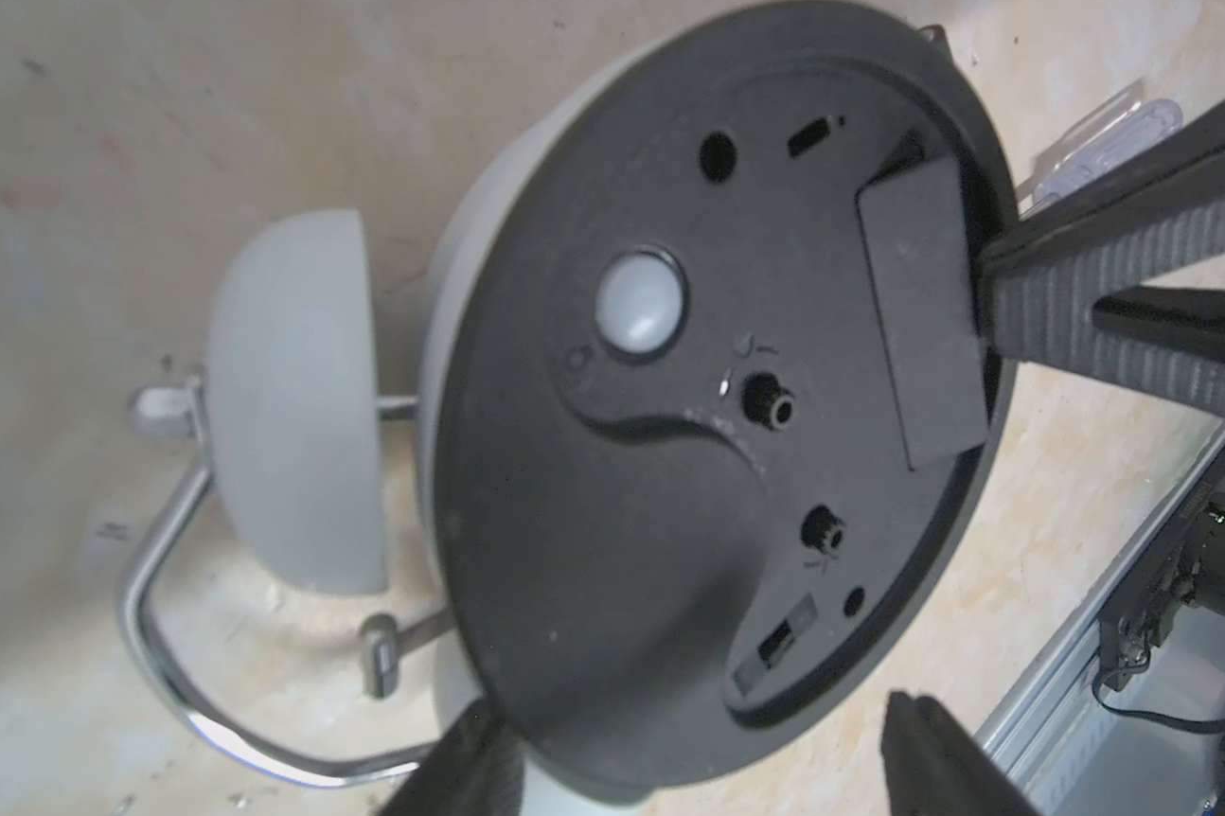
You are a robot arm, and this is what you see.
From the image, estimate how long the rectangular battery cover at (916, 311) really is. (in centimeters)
Approximately 4.9 centimetres
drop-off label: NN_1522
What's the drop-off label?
The drop-off label is NN_1522.
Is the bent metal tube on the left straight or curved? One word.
Curved
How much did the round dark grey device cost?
Can't tell the price from a photo.
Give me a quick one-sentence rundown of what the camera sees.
A round dark grey plate with holes, knobs and a white dome is held up by a black ribbed gripper, over a mottled beige surface with a pale half-dome part and a bent metal tube.
